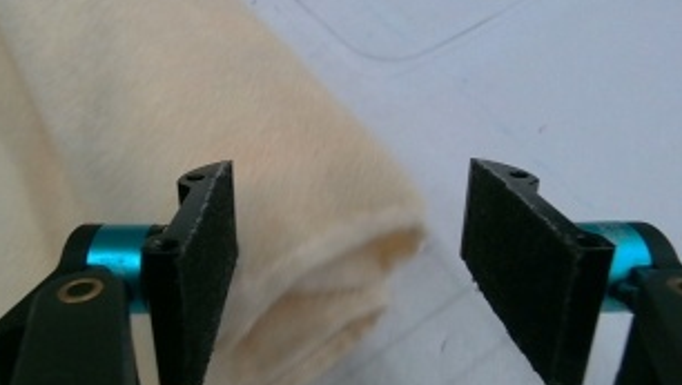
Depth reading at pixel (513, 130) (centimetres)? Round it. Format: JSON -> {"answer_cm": 20}
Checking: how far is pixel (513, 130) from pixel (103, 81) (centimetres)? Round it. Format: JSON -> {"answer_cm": 16}
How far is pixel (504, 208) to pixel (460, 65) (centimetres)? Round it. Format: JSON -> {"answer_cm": 14}
